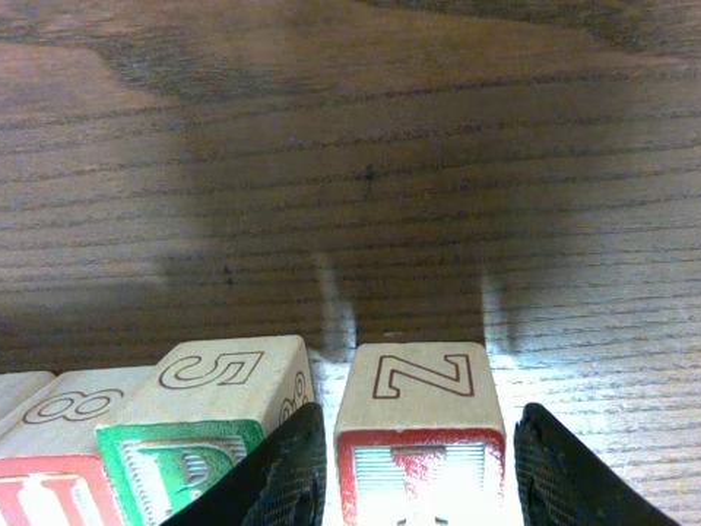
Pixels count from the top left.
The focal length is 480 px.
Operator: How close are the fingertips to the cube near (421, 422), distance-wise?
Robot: I'd put it at 1.7 cm.
